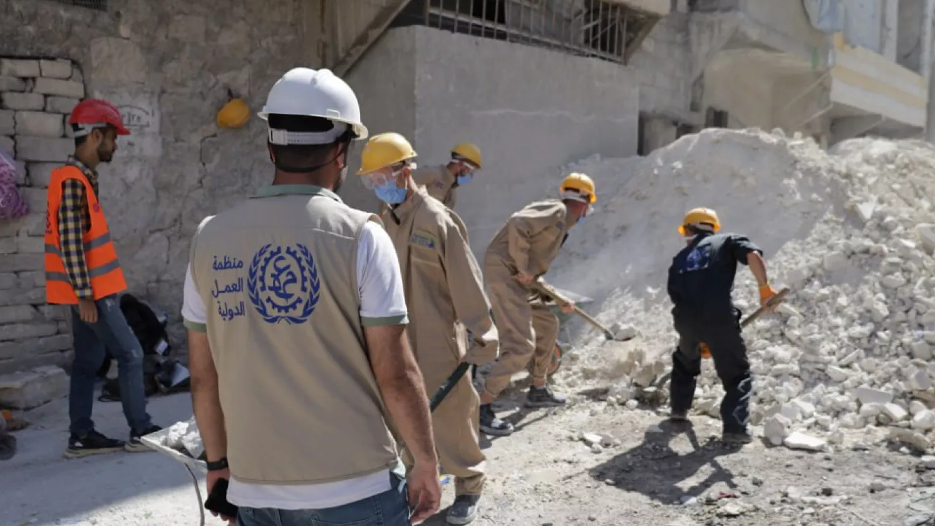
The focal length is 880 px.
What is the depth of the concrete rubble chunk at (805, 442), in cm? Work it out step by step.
Edge pixels: (783, 439), (827, 445)
Physical span ≈ 25.7 cm
Apparent span = √((827 - 783)² + (445 - 439)²) = 44 px
Distance = focal length × physical span / apparent span = 880 × 25.7 / 44 = 514.0 cm
